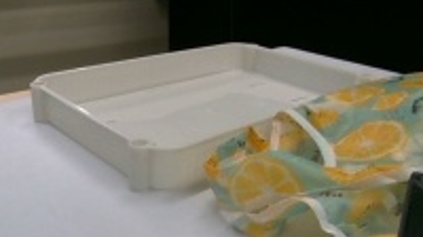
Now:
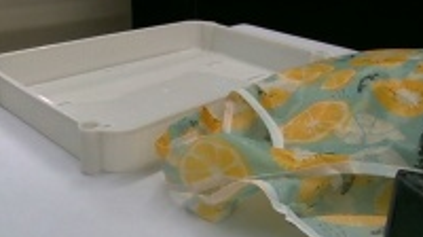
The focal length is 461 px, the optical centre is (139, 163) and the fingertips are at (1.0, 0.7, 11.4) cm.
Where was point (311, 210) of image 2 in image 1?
[363, 230]
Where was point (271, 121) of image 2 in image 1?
[322, 140]
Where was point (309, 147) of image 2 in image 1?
[363, 164]
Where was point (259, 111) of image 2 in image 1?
[309, 130]
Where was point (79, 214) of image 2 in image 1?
[128, 230]
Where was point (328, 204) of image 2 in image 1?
[381, 224]
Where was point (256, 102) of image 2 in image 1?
[306, 122]
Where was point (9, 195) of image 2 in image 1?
[58, 210]
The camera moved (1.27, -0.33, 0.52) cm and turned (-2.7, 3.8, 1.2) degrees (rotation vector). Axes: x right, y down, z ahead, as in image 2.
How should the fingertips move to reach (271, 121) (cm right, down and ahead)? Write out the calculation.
Match in image 1: (322, 140)
Lens distortion: small
Without the rotation = (322, 140) rotated by (2.7, -3.8, -1.2) degrees = (287, 116)
Parallax in x = 287 − 271 = 16 px
Pixels from centre = 287 − 139 = 148 px
Depth = (focal length × move right − pixels from centre × move ahead) / parallax = (461 × 1.27 − 148 × 0.52) / 16 = (585.47 − 76.96) / 16 = 508.51 / 16 = 31.8 cm
Right of the camera = (x − centre x) × depth / focal length = (271 − 139) × 31.8 / 461 = 9.1 cm
Down from the camera = (y − centre y) × depth / focal length = (121 − 163) × 31.8 / 461 = -2.9 cm
From the fingertips = (right, down, depth) − fingertips = (9.1, -2.9, 31.8) − (1.0, 0.7, 11.4) = (8.1, -3.6, 20.4) cm
Is that point where the fingertips would close? no
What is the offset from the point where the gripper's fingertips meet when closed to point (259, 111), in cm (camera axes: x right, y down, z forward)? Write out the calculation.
Match in image 1: (309, 130)
Lens distortion: small
Without the rotation = (309, 130) rotated by (2.7, -3.8, -1.2) degrees = (275, 106)
Parallax in x = 275 − 259 = 16 px
Pixels from centre = 275 − 139 = 136 px
Depth = (focal length × move right − pixels from centre × move ahead) / parallax = (461 × 1.27 − 136 × 0.52) / 16 = (585.47 − 70.72) / 16 = 514.75 / 16 = 32.2 cm
Right of the camera = (x − centre x) × depth / focal length = (259 − 139) × 32.2 / 461 = 8.4 cm
Down from the camera = (y − centre y) × depth / focal length = (111 − 163) × 32.2 / 461 = -3.6 cm
From the fingertips = (right, down, depth) − fingertips = (8.4, -3.6, 32.2) − (1.0, 0.7, 11.4) = (7.4, -4.3, 20.8) cm
Is that point where the fingertips would close? no
